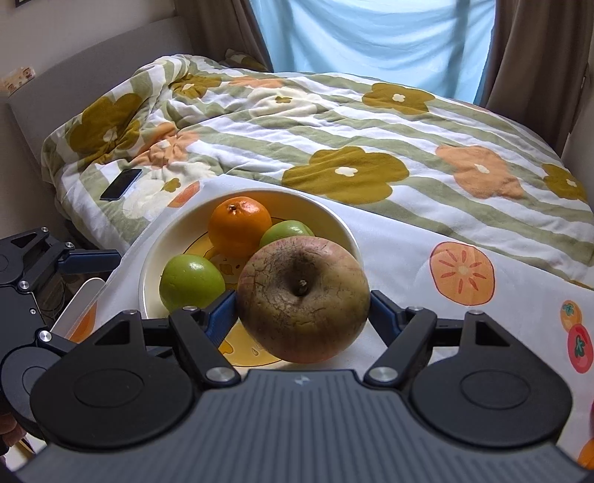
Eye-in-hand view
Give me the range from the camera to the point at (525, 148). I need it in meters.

0.749 m

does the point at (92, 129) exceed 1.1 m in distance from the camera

No

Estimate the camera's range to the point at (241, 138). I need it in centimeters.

80.9 cm

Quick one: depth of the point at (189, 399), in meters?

0.046 m

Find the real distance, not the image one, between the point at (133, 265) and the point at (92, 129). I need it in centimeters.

72.7 cm

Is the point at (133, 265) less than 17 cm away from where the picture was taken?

No

